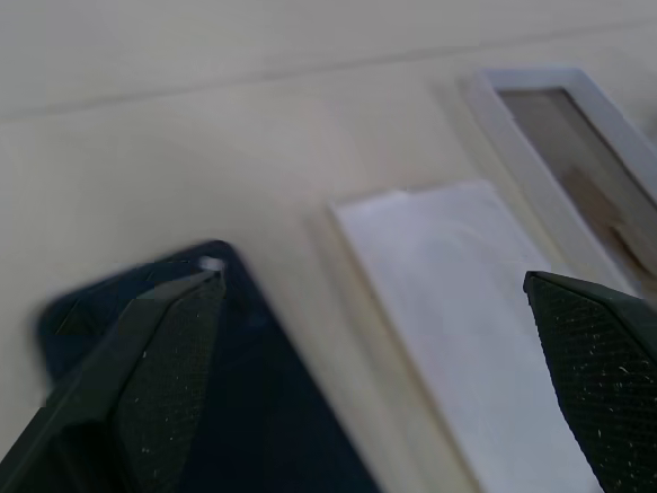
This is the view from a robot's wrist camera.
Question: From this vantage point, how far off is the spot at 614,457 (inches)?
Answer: Approx. 2.7 inches.

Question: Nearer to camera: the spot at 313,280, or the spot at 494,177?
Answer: The spot at 313,280.

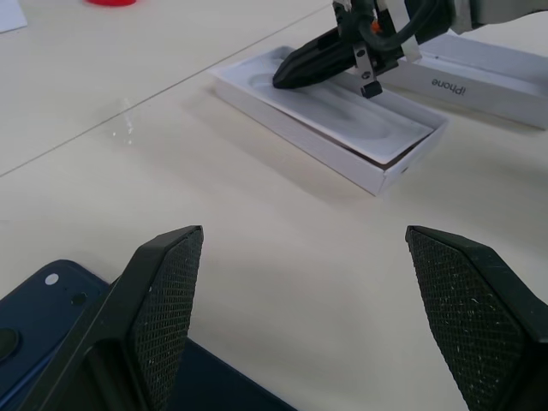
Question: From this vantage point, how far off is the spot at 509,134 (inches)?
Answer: Approx. 11.1 inches.

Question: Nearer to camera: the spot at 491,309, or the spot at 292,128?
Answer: The spot at 491,309.

